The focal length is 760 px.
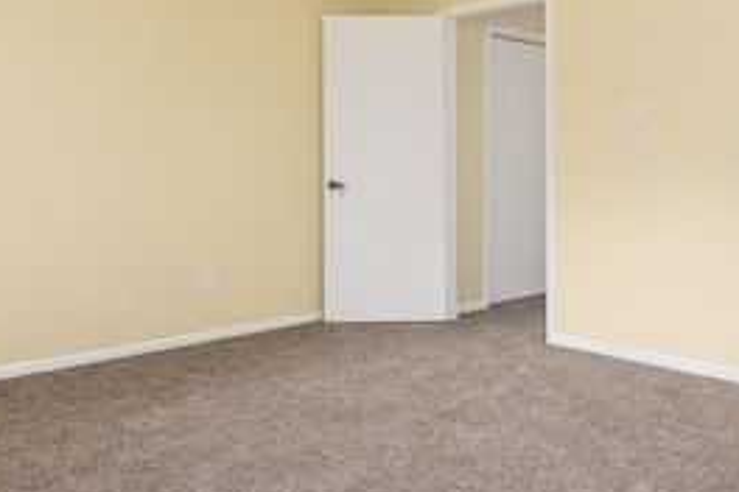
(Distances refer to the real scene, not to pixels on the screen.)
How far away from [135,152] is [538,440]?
104 inches

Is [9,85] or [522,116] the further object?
[522,116]

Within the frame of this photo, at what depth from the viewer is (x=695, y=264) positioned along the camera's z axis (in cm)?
381

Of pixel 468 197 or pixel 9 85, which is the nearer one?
pixel 9 85

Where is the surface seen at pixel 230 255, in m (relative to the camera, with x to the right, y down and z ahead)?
(-0.83, 0.03, 4.72)

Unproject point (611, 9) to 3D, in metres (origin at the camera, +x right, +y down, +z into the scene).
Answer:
(1.35, -1.32, 4.03)

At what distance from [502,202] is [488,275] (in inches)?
22.4

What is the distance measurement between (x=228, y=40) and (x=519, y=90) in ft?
7.77

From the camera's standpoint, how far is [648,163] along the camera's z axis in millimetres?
3953

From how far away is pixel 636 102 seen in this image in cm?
397

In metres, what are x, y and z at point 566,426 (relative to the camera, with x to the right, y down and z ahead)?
(0.81, 0.71, 3.12)

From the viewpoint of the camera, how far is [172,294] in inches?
177

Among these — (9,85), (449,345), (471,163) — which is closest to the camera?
(9,85)

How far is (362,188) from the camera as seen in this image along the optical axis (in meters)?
5.01

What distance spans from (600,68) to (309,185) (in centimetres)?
201

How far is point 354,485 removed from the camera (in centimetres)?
260

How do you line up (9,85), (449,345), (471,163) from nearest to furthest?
(9,85) < (449,345) < (471,163)

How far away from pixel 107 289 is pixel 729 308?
127 inches

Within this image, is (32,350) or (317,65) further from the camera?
(317,65)

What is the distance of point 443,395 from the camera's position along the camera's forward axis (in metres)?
3.53

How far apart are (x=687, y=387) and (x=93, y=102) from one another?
3.33 metres

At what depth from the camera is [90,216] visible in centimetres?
413

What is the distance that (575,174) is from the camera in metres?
4.31
